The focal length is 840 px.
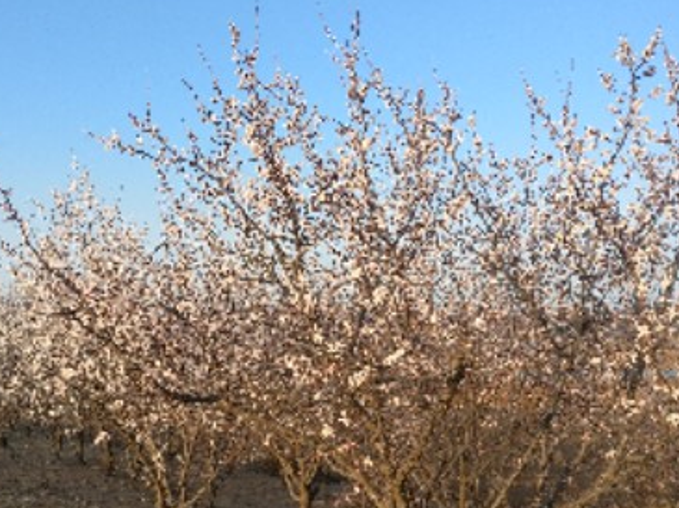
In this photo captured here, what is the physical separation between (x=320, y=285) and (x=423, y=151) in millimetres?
1469

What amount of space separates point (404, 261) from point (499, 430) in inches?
151

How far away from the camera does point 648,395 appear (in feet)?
23.1

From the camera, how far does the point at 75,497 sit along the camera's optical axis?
779 inches

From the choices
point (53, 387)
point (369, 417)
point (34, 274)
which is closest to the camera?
point (369, 417)

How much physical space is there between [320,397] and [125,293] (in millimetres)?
3536

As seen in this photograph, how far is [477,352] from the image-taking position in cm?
785

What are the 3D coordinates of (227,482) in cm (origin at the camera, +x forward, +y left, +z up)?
(2442, 330, -678)

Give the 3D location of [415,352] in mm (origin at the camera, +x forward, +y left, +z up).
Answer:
(6918, -618, -809)

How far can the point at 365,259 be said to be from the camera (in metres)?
6.74

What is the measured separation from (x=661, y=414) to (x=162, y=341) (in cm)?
418

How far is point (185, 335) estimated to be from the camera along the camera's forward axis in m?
8.06

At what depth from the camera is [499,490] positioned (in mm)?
7726

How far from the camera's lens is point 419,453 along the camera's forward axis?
6.69 metres

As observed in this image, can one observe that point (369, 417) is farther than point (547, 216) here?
No

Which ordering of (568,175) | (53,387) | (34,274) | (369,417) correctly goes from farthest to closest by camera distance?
(53,387) → (34,274) → (568,175) → (369,417)

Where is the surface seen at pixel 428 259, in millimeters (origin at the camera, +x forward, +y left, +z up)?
(7592, -789, -53)

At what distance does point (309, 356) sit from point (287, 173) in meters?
1.53

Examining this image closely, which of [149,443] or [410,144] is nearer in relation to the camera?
[410,144]

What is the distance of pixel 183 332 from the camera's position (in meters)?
8.14

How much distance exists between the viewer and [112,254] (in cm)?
1248

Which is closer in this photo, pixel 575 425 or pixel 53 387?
pixel 575 425

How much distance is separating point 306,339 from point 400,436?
9.58 feet
